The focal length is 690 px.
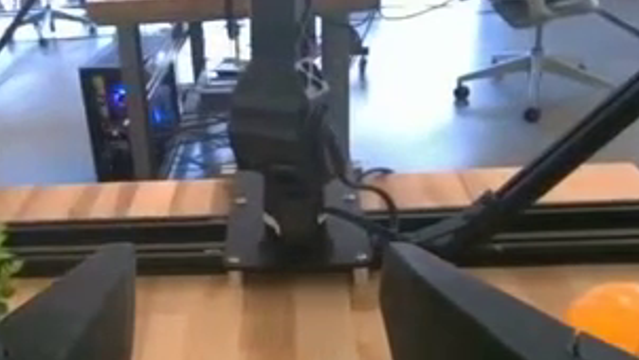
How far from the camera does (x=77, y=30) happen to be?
14.921 feet

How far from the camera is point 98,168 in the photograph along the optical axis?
260.0cm

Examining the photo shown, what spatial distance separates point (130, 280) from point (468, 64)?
371.8 centimetres

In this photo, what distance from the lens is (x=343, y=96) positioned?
75.98 inches

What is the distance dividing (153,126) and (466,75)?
171.0 cm

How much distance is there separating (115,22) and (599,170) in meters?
1.374

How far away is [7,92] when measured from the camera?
11.867 feet

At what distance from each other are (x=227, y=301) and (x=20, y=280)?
0.201m

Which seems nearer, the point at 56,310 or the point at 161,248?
the point at 56,310

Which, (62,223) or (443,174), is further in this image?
(443,174)

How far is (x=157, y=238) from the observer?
65.3cm

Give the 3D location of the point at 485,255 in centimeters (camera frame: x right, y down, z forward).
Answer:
(13.7, 6.3, 61.4)

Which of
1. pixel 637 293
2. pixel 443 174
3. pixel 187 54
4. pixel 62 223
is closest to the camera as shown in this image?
pixel 637 293

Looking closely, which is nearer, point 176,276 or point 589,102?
point 176,276

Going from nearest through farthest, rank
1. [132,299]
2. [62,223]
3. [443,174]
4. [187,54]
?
[132,299] → [62,223] → [443,174] → [187,54]

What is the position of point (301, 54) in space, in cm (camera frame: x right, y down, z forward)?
(-1.6, -10.1, 55.3)

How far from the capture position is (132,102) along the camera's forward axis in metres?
1.892

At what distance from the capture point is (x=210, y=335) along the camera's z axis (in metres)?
0.536

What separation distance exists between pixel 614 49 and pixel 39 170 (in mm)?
2927

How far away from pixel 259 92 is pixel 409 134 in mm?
2439

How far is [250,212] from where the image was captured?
660 mm

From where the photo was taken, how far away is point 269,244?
614mm

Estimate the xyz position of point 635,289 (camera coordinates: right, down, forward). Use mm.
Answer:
(211, 73, 505)
